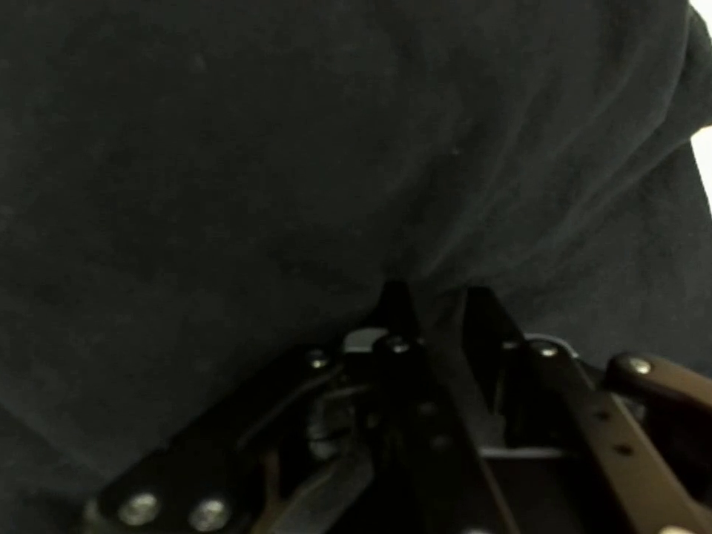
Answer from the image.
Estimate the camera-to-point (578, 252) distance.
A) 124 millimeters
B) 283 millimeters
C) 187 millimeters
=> C)
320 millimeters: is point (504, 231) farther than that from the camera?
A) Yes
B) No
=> B)
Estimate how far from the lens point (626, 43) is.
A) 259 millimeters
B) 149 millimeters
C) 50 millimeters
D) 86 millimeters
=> B)
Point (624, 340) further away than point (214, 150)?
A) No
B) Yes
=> B)
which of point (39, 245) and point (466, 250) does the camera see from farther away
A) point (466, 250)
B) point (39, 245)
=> A)
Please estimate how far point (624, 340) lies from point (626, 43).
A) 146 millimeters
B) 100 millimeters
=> B)
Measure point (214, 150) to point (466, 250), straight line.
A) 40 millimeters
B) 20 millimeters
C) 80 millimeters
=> C)
